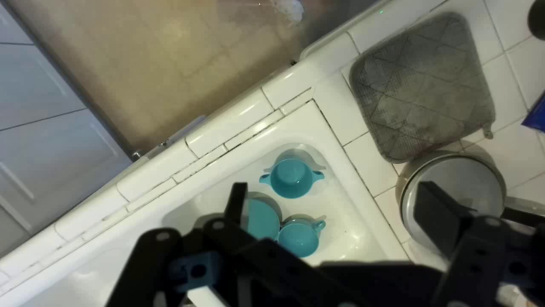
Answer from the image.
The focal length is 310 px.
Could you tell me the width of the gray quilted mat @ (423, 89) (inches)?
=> around 7.6 inches
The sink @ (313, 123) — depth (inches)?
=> around 20.5 inches
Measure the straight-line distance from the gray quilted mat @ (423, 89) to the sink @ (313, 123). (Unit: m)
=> around 0.179 meters
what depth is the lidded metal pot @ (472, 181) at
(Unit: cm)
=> around 47.3 centimeters
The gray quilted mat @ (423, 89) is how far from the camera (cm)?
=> around 48.9 centimeters
